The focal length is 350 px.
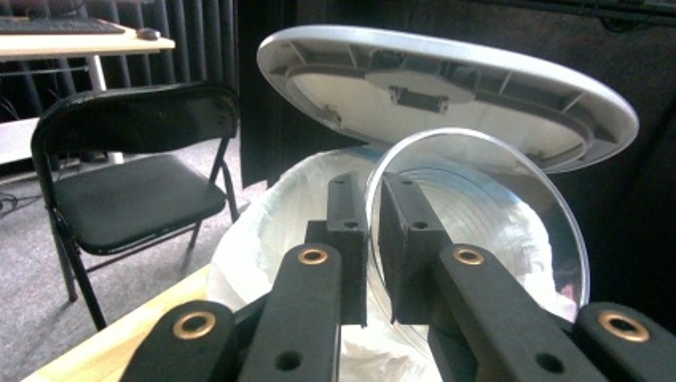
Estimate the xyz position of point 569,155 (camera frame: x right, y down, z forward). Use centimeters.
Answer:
(13.1, -2.0, 19.2)

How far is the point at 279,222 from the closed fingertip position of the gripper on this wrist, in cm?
13.9

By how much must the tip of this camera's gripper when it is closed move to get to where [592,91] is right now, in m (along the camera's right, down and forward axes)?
(0.076, -0.040, 0.003)

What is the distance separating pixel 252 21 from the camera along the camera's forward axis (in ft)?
3.672

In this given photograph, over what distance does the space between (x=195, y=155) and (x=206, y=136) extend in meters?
1.161

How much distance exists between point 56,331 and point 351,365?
1.234 metres

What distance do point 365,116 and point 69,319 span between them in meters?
1.226

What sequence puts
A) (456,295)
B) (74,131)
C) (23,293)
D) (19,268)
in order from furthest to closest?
(19,268), (23,293), (74,131), (456,295)

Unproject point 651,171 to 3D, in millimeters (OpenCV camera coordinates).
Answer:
(803, -49, 873)

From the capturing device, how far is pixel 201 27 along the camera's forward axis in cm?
182.9

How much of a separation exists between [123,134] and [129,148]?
4.8cm

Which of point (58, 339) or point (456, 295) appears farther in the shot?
point (58, 339)

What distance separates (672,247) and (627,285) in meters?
0.163

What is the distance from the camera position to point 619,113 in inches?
5.22

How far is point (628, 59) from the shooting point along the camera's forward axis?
792mm

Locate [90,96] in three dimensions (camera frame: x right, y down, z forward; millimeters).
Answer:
(-420, -161, 583)

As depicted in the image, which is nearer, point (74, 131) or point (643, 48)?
point (74, 131)

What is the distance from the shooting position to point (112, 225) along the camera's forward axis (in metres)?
0.784

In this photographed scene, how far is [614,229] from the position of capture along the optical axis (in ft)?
3.190

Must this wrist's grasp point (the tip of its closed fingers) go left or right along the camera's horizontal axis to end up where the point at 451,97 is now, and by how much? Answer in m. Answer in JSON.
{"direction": "right", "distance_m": 0.037}

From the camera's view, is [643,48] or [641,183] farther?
[641,183]

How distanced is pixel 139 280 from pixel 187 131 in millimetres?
699

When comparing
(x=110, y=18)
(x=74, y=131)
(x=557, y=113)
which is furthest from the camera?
(x=110, y=18)

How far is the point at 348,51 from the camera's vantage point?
155 mm

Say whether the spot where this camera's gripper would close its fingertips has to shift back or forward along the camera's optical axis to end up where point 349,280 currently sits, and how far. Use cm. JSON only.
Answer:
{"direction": "back", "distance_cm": 3.1}

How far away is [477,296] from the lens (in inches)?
2.39

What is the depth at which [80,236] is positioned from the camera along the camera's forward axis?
752 mm
